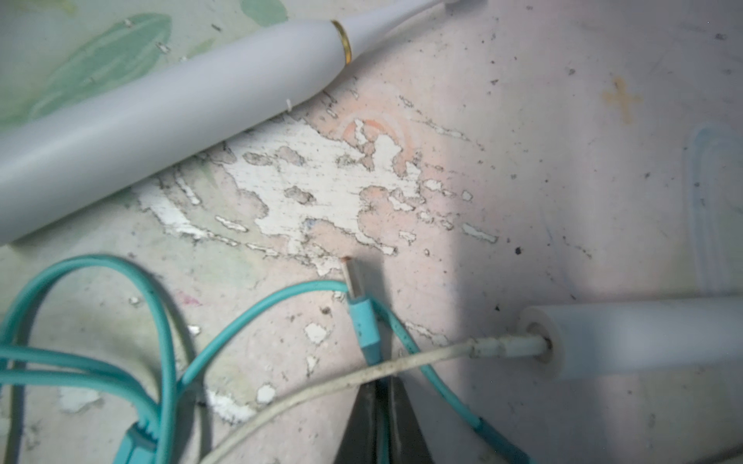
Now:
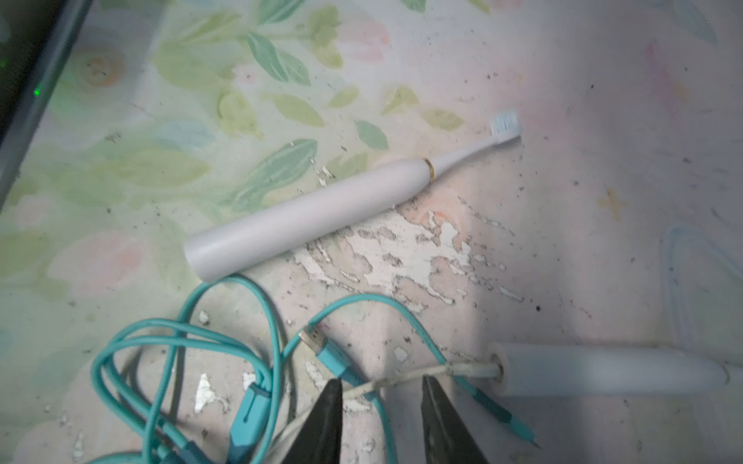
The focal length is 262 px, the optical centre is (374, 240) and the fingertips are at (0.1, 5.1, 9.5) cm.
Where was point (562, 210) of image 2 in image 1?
[552, 111]
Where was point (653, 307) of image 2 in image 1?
[672, 238]
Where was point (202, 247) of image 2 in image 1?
out of view
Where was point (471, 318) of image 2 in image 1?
[421, 271]
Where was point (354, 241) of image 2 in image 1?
[237, 171]
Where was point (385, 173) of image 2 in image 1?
[263, 41]
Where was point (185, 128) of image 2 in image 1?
out of view
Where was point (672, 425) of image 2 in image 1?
[694, 389]
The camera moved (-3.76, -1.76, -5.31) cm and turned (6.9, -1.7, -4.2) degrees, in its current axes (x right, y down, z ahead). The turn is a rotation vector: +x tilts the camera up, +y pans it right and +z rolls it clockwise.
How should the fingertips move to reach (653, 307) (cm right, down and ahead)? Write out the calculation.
Same point in image 1: (672, 238)
Lens distortion: small
Without the rotation = (672, 238) rotated by (-6.9, 1.7, 4.2) degrees = (692, 293)
Shift in x = 692 - 653 = 39 px
Pixels from centre = 692 - 374 = 318 px
Depth = (focal length * move right - pixels from centre * move ahead) / shift = (262 * (-3.76) - 318 * (-5.31)) / 39 = (-985.12 - (-1688.58)) / 39 = 703.46 / 39 = 18.0 cm
Right of the camera ≈ 19.2 cm
Down from the camera ≈ 4.4 cm
Offset = (right, down, depth) - fingertips = (19.2, 4.4, 18.0) - (0.1, 5.1, 9.5) = (19.1, -0.7, 8.5) cm
Is that point where the fingertips would close? no
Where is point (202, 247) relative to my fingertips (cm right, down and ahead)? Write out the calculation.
Same point in image 1: out of view, so can't triangulate
Depth by eye ≈ 13.0 cm
Right of the camera = (x - centre x) * depth / focal length = (202 - 374) * 13.0 / 262 = -8.5 cm
Down from the camera = (y - centre y) * depth / focal length = (247 - 240) * 13.0 / 262 = 0.3 cm
Offset = (right, down, depth) - fingertips = (-8.5, 0.3, 13.0) - (0.1, 5.1, 9.5) = (-8.6, -4.8, 3.5) cm
Is that point where the fingertips would close? no
